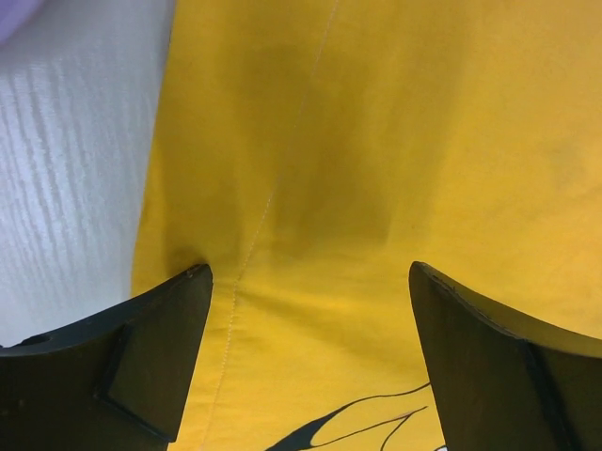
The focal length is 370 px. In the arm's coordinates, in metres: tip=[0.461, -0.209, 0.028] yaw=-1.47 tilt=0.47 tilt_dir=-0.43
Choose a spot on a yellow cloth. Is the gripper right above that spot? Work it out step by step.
Yellow cloth: at (343, 141)
Going straight down, the gripper lands at: (307, 270)
Gap right in the image ~ 0.013 m
Gap up in the image ~ 0.053 m
Image right, in the arm's axes = (cos(yaw), sin(yaw)) = (cos(-1.47), sin(-1.47)) = (0.101, -0.995)
Image up, in the arm's axes = (-sin(yaw), cos(yaw)) = (0.995, 0.101)
Move = gap right * image right + gap up * image up = 0.013 * (0.101, -0.995) + 0.053 * (0.995, 0.101) = (0.054, -0.008) m
Target = tip + move = (0.461, -0.209) + (0.054, -0.008) = (0.515, -0.217) m
Length of the move = sqrt(0.054**2 + (-0.008)**2) = 0.055 m
Lined up (within 0.02 m)? 0.055 >= 0.02, so no
